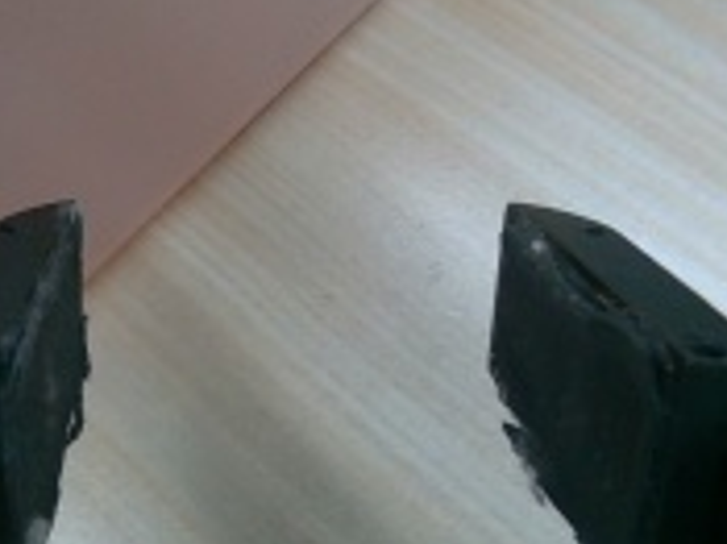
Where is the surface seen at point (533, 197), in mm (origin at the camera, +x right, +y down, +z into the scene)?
(29, -13, 163)

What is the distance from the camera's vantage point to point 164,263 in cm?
15.5

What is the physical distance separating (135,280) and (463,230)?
57 mm

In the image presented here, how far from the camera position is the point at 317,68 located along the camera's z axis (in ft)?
0.568

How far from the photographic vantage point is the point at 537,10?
0.180m

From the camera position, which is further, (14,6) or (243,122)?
(243,122)

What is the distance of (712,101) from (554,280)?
0.100m

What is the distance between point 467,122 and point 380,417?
0.058 m

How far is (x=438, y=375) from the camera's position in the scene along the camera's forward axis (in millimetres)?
149

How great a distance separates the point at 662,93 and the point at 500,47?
0.030m

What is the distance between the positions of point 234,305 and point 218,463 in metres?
0.027

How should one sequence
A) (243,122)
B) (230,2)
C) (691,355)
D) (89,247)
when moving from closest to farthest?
(691,355), (230,2), (89,247), (243,122)

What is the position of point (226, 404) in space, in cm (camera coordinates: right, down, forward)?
(-2.2, 2.1, 14.5)

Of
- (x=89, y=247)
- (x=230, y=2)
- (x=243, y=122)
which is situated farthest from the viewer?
(x=243, y=122)

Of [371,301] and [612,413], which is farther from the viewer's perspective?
[371,301]

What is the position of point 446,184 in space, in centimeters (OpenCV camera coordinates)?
(1.4, -1.6, 16.4)

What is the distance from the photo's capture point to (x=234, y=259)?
15.6cm

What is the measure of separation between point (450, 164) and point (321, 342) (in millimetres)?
41

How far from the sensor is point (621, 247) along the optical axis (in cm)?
9.2

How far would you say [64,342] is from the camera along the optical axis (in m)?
0.082

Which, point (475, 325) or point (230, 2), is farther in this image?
point (475, 325)

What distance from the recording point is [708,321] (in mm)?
79

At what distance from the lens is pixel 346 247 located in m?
0.158
